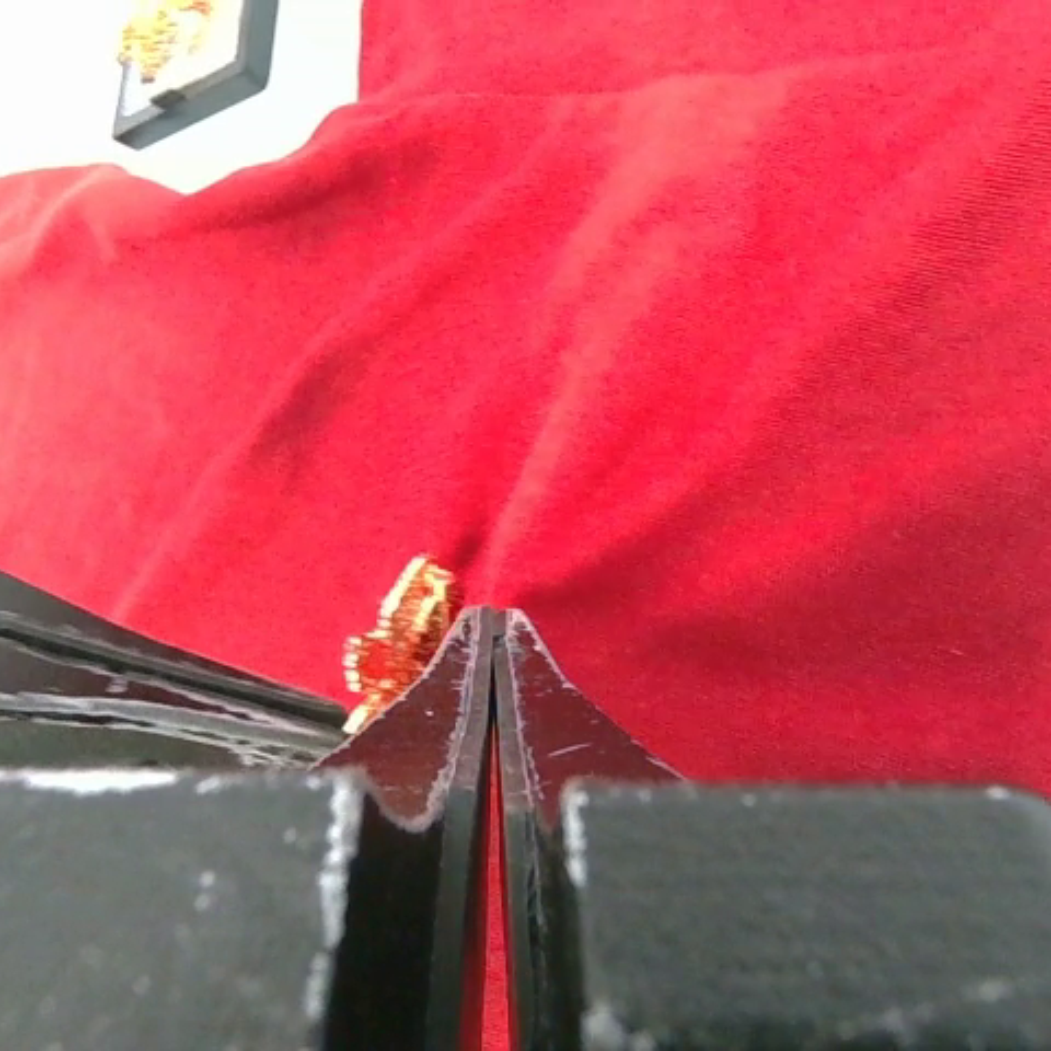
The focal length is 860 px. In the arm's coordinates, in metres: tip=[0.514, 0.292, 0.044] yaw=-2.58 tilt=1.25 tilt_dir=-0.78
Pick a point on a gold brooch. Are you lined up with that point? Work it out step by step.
Gold brooch: at (386, 657)
Going straight down, the gripper lands at: (539, 639)
Gap right in the picture ≈ -0.023 m
Gap up in the picture ≈ -0.003 m
Picture right, in the arm's axes = (cos(yaw), sin(yaw)) = (cos(-2.58), sin(-2.58)) = (-0.846, -0.533)
Picture up, in the arm's axes = (-sin(yaw), cos(yaw)) = (0.533, -0.846)
Move = gap right × picture right + gap up × picture up = -0.023 × (-0.846, -0.533) + (-0.003) × (0.533, -0.846) = (0.018, 0.015) m
Goal = tip + move = (0.514, 0.292) + (0.018, 0.015) = (0.532, 0.307) m
Length of the move = √(0.018² + 0.015²) = 0.023 m
Lined up (within 0.02 m)? 0.023 ≥ 0.02, so no
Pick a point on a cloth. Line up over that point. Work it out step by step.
Cloth: at (749, 333)
Going straight down, the gripper lands at: (539, 639)
Gap right in the picture ≈ 0.046 m
Gap up in the picture ≈ 0.048 m
Picture right, in the arm's axes = (cos(yaw), sin(yaw)) = (cos(-2.58), sin(-2.58)) = (-0.846, -0.533)
Picture up, in the arm's axes = (-sin(yaw), cos(yaw)) = (0.533, -0.846)
Move = gap right × picture right + gap up × picture up = 0.046 × (-0.846, -0.533) + 0.048 × (0.533, -0.846) = (-0.013, -0.065) m
Goal = tip + move = (0.514, 0.292) + (-0.013, -0.065) = (0.501, 0.227) m
Length of the move = √((-0.013)² + (-0.065)²) = 0.066 m
Lined up to begin with (within 0.02 m)? 0.066 ≥ 0.02, so no
